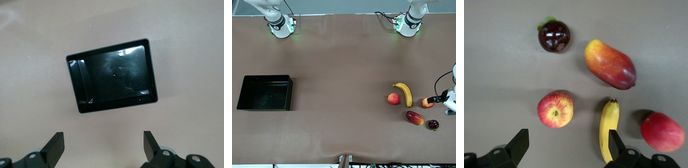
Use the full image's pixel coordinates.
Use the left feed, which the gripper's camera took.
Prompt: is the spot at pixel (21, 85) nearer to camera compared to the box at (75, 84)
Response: Nope.

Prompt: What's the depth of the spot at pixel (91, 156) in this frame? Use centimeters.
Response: Approximately 70.5 cm.

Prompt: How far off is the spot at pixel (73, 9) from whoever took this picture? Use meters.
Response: I'd say 0.584 m.

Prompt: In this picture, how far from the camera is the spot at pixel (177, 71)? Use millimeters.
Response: It's 573 mm away.

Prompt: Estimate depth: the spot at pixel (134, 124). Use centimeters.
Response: Looks like 64.3 cm.

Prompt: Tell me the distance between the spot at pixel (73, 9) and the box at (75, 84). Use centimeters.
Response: Looks like 32.8 cm.

